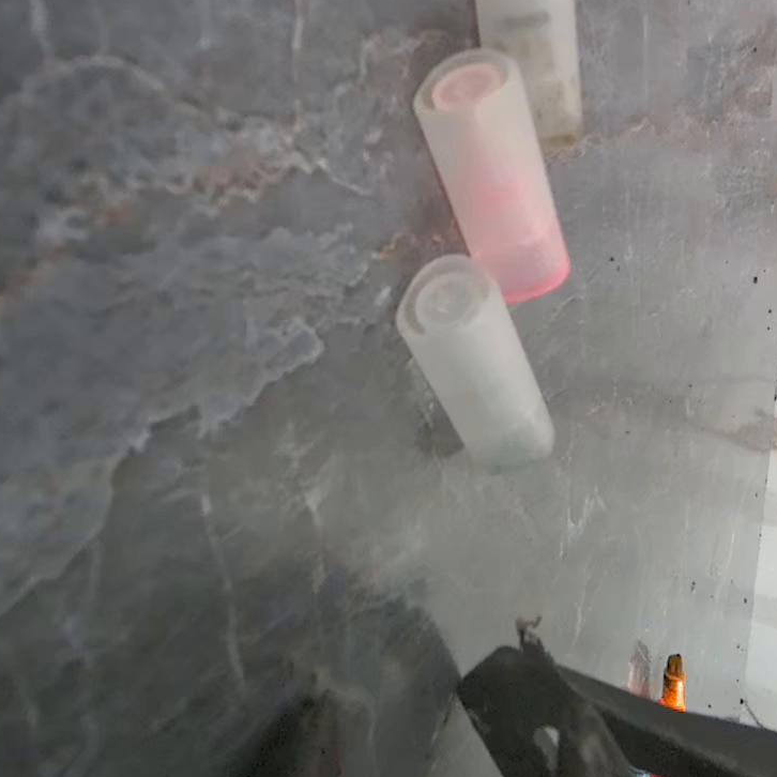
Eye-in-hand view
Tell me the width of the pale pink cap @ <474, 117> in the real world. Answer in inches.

0.6 inches.

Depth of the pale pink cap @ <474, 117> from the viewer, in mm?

98 millimetres.

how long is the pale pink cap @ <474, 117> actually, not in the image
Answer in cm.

3.7 centimetres.

